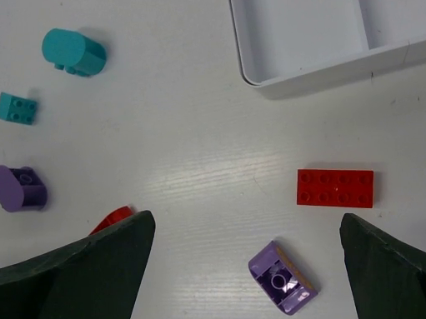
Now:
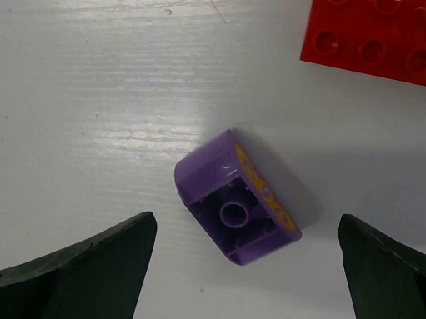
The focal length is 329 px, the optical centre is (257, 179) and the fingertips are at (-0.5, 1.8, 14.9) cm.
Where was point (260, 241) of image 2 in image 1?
[294, 295]
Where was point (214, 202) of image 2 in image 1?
[269, 275]
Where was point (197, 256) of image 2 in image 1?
[265, 316]
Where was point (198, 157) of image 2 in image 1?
[258, 254]
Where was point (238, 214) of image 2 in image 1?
[280, 281]
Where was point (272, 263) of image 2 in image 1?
[307, 318]
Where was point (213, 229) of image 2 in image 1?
[269, 291]
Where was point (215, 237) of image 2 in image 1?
[270, 296]
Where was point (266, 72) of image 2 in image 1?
[285, 212]
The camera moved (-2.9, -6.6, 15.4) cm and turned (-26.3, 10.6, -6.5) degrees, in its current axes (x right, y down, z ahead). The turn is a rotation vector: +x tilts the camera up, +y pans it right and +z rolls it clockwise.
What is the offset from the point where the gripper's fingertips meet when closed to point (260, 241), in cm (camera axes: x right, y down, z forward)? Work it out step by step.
Match in image 1: (294, 295)
Lens distortion: small
Corrected for the turn = (294, 295) rotated by (26.3, -10.6, 6.5) degrees = (227, 139)
Parallax in y = 139 − 241 = -102 px
Pixels from centre = 139 − 179 = -40 px
Depth = (focal length × move down − pixels from centre × move ahead) ÷ parallax = (329 × (-6.6) − (-40) × 15.4) ÷ (-102) = (-2171.4 − (-616)) ÷ (-102) = -1555.4 ÷ (-102) = 15.2 cm
Right of the camera = (x − centre x) × depth ÷ focal length = (260 − 257) × 15.2 ÷ 329 = 0.1 cm
Down from the camera = (y − centre y) × depth ÷ focal length = (241 − 179) × 15.2 ÷ 329 = 2.9 cm
Offset = (right, down, depth) − fingertips = (0.1, 2.9, 15.2) − (-0.5, 1.8, 14.9) = (0.6, 1.1, 0.3) cm
If I closed now, would that point be between the fingertips? yes
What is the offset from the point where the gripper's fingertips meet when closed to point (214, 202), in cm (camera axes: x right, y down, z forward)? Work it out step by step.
Match in image 1: (269, 275)
Lens distortion: small
Corrected for the turn = (269, 275) rotated by (26.3, -10.6, 6.5) degrees = (205, 118)
Parallax in y = 118 − 202 = -84 px
Pixels from centre = 118 − 179 = -61 px
Depth = (focal length × move down − pixels from centre × move ahead) ÷ parallax = (329 × (-6.6) − (-61) × 15.4) ÷ (-84) = (-2171.4 − (-939.4)) ÷ (-84) = -1232 ÷ (-84) = 14.7 cm
Right of the camera = (x − centre x) × depth ÷ focal length = (214 − 257) × 14.7 ÷ 329 = -1.9 cm
Down from the camera = (y − centre y) × depth ÷ focal length = (202 − 179) × 14.7 ÷ 329 = 1.0 cm
Offset = (right, down, depth) − fingertips = (-1.9, 1.0, 14.7) − (-0.5, 1.8, 14.9) = (-1.4, -0.8, -0.2) cm
If I closed now, would that point be between the fingertips? yes
